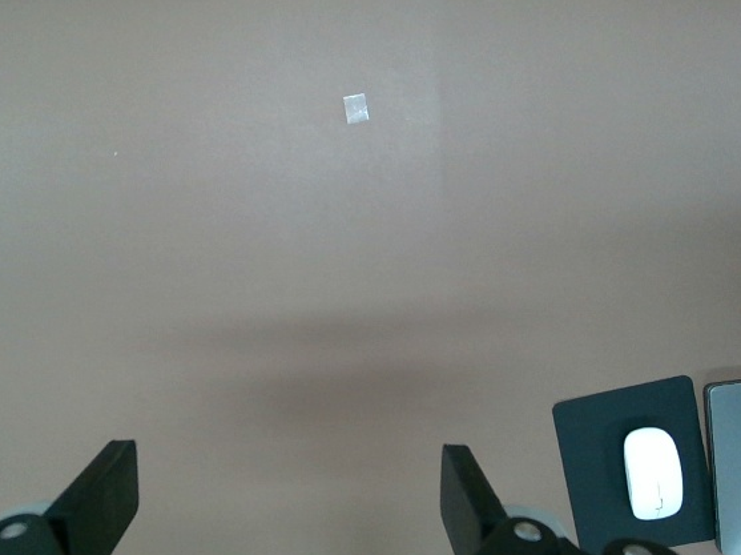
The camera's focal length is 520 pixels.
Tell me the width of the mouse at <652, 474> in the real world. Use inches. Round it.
Roughly 2 in.
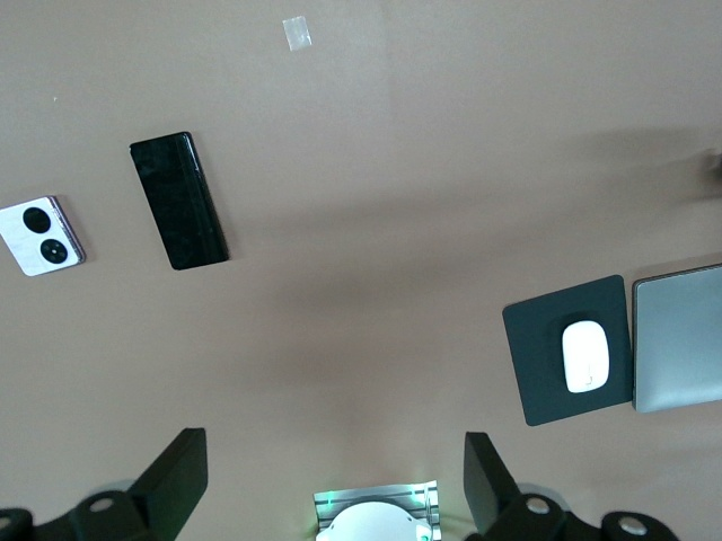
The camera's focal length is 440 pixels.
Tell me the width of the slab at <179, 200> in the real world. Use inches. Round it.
Roughly 3 in.
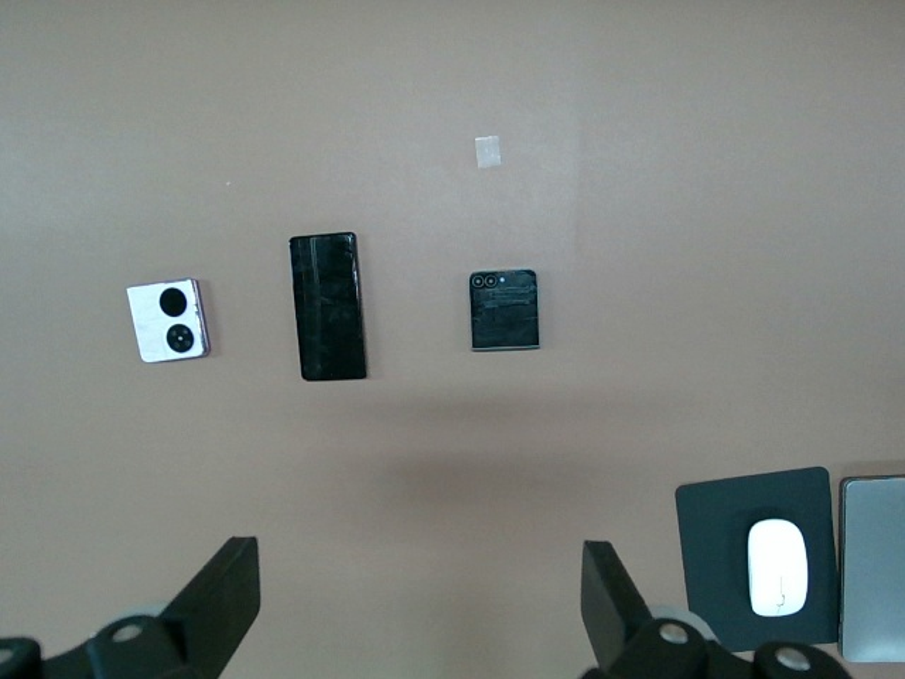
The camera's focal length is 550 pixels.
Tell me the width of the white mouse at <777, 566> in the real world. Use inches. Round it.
Roughly 2 in.
